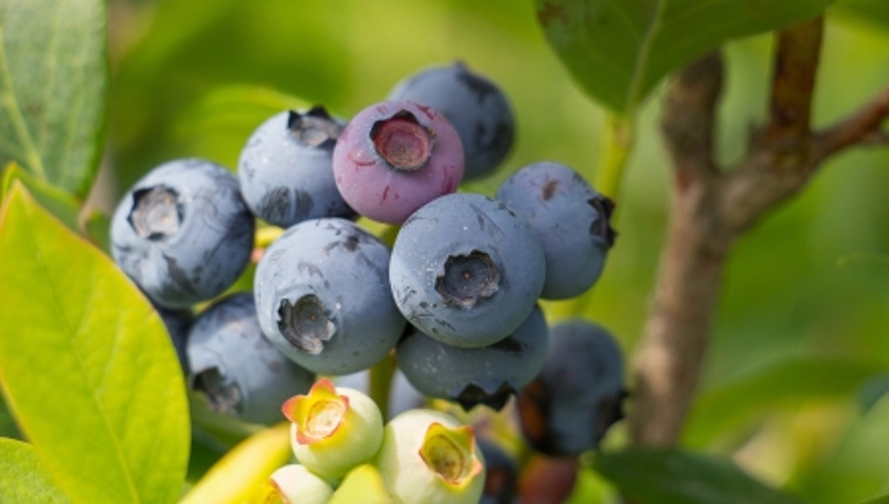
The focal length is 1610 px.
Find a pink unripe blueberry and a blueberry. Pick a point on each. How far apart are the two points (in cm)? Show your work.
Pink unripe blueberry: at (398, 161), depth ≈ 16.8 cm
Blueberry: at (328, 297), depth ≈ 16.4 cm
Offset across the image ≈ 1.6 cm
Depth offset = 16.8 - 16.4 = 0.4 cm
Distance = sqrt(offset across the image^2 + depth offset^2) = sqrt(1.6^2 + 0.4^2) = 1.6 cm
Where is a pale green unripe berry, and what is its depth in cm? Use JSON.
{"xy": [334, 429], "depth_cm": 15.8}
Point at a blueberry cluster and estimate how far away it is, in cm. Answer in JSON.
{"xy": [372, 281], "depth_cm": 16.6}
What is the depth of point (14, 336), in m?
0.15
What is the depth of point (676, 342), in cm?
22.8
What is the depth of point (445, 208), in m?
0.16
